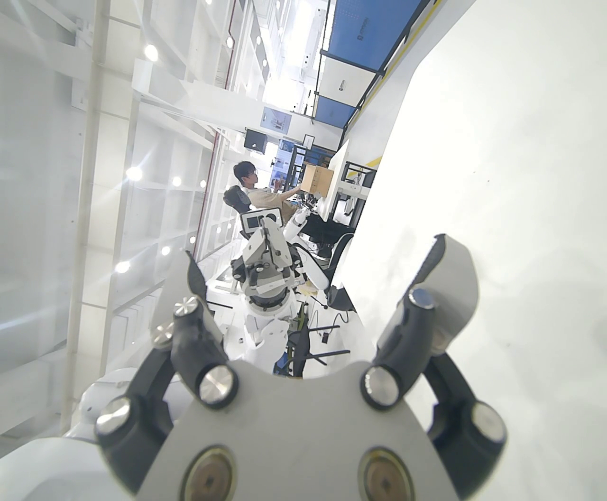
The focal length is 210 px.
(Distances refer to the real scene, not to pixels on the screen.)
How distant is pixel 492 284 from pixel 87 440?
1.933ft

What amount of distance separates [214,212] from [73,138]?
277.1cm

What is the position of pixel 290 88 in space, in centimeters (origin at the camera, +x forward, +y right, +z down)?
(506.4, -68.8, -351.0)

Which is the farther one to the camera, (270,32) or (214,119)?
(270,32)

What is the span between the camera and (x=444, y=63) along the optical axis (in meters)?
0.349

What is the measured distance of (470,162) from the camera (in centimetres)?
25.0

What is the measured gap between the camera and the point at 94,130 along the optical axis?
2.592 metres

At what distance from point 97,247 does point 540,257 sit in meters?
4.244

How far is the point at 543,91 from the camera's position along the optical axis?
0.603 ft

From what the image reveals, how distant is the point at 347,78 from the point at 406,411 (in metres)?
4.078

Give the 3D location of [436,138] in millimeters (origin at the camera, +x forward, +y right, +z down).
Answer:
(327, 182, -149)

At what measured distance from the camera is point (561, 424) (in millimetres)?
125

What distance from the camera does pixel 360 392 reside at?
6.3 cm

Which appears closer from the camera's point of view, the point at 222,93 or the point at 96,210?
the point at 96,210

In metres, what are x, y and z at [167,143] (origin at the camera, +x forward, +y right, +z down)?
(3.602, -2.592, -1.561)

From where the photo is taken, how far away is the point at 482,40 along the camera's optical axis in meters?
0.270

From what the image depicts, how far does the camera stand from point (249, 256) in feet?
0.722

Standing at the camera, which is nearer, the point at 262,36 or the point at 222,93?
the point at 222,93

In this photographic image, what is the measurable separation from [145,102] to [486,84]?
4.227 metres

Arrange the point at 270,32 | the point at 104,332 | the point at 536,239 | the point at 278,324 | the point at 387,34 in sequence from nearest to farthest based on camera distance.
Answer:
the point at 536,239, the point at 278,324, the point at 387,34, the point at 104,332, the point at 270,32

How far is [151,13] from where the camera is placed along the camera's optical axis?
104.01 inches

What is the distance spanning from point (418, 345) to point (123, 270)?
4.662 meters

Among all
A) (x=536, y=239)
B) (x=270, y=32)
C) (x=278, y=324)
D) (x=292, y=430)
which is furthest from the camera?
(x=270, y=32)
